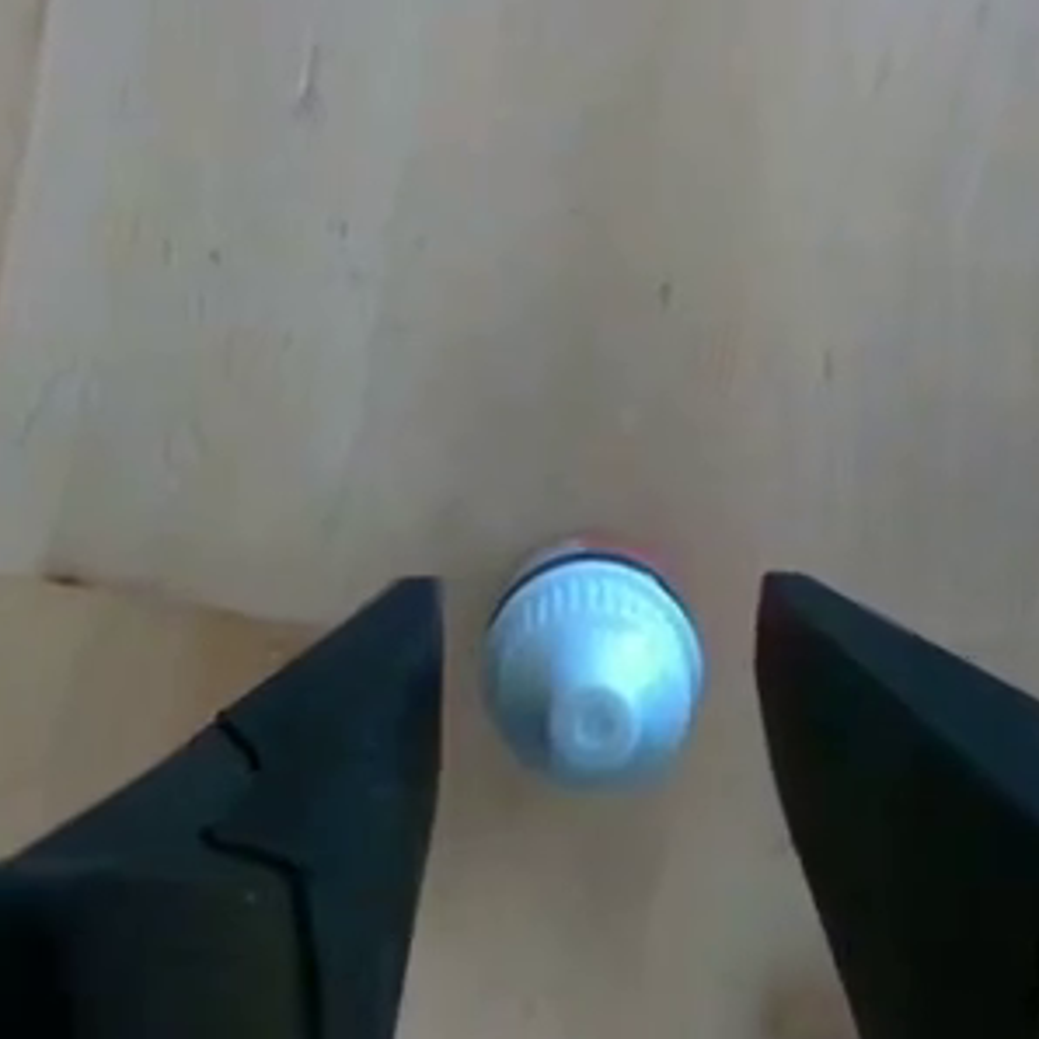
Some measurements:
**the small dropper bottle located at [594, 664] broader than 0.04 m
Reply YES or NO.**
NO.

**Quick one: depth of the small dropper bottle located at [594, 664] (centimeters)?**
9.7 cm.

